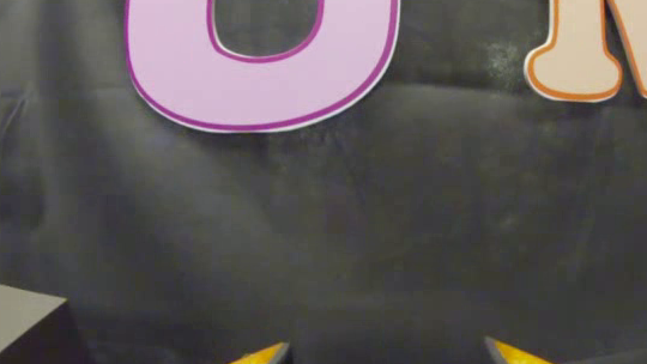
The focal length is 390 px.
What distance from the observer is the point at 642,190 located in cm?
25.3

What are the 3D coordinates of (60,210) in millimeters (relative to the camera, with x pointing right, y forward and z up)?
(-264, 325, -26)

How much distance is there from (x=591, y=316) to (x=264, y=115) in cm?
35.0

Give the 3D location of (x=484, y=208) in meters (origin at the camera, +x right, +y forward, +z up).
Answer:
(0.119, 0.274, -0.023)

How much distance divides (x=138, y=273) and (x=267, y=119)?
0.657 feet

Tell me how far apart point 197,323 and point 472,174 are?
11.07 inches

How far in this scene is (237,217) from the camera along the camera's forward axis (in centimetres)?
30.2

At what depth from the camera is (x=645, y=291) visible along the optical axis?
26.9 centimetres

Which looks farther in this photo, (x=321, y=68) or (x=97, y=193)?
(x=97, y=193)

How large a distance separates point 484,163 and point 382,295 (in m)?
0.143

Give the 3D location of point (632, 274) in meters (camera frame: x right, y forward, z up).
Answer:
(0.277, 0.268, -0.096)

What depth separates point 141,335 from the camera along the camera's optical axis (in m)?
0.340

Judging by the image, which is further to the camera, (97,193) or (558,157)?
(97,193)

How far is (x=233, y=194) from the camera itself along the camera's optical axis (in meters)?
0.299

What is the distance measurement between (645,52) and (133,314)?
539mm

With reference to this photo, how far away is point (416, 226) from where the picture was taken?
0.284 metres

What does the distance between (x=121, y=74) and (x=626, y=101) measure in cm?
42.0

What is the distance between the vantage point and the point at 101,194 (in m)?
0.317

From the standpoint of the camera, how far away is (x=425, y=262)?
289 mm

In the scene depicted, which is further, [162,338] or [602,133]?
[162,338]

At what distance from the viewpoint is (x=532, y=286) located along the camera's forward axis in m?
0.282
